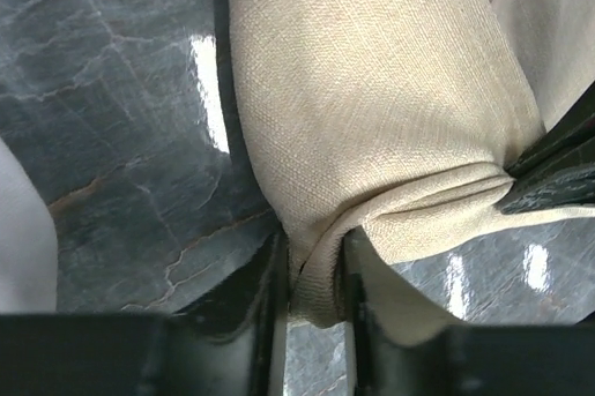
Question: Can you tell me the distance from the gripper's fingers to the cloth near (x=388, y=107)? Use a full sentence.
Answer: The gap between the jaw tips and the cloth near (x=388, y=107) is about 4.9 cm.

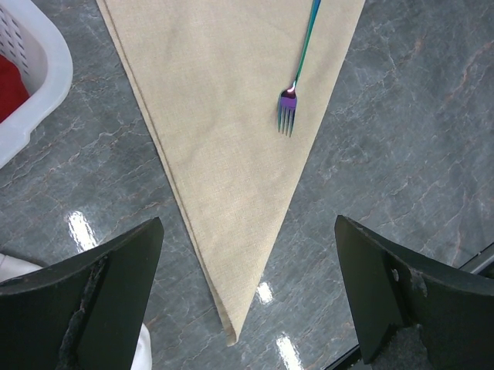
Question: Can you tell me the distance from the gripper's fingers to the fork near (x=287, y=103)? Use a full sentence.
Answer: The gap between the jaw tips and the fork near (x=287, y=103) is about 24.6 cm.

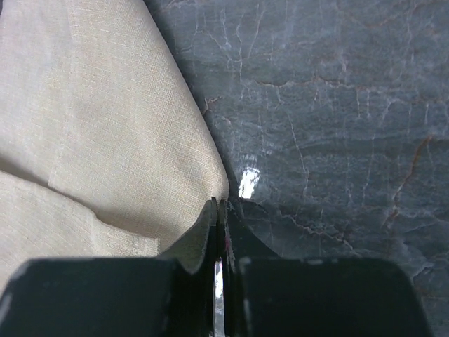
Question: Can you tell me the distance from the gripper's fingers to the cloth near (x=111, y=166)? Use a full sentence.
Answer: The gap between the jaw tips and the cloth near (x=111, y=166) is about 8.9 cm.

